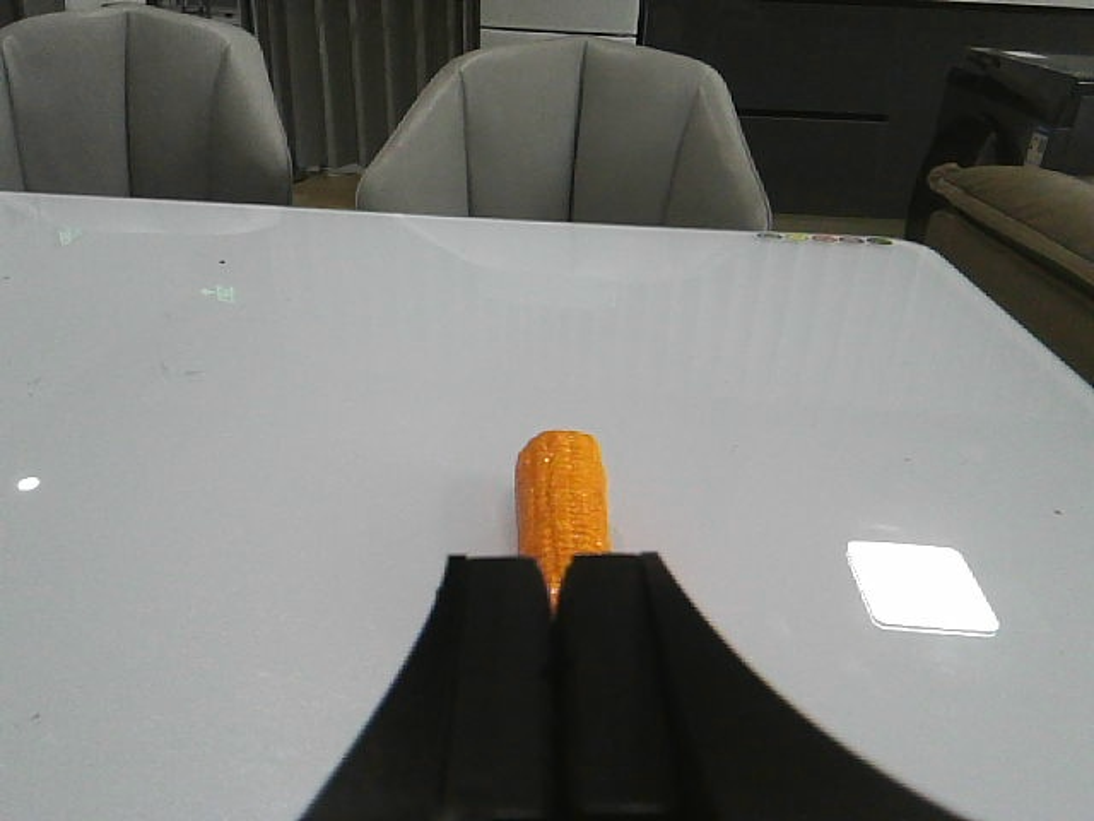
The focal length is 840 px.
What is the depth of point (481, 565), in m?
0.116
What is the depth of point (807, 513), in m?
0.439
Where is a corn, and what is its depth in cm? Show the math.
Pixel: (563, 488)
Edge pixels: (517, 521), (608, 516)
Apparent size = √((608 - 517)² + (521 - 516)²) = 91 px
Real size ≈ 3.9 cm
Distance = focal length × real size / apparent size = 840 × 3.9 / 91 = 36.0 cm
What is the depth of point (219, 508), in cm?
41.9
